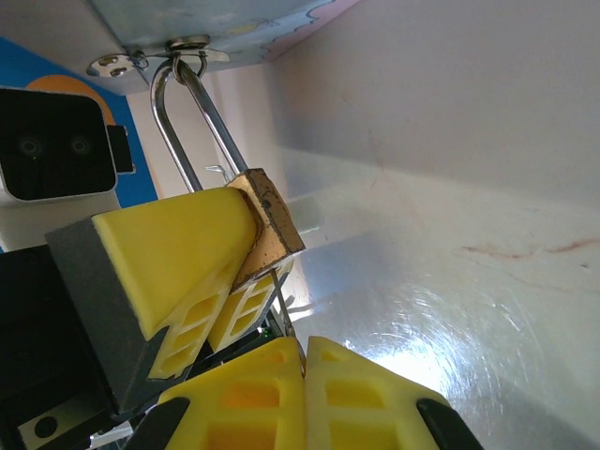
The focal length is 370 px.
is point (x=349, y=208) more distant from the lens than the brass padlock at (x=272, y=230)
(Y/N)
Y
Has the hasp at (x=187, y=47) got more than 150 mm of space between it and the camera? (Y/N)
N
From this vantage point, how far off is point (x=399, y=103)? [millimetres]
87 mm
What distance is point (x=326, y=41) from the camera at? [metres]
0.116 m
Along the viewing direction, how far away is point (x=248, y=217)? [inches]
3.7 in
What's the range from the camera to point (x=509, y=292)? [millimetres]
69 mm
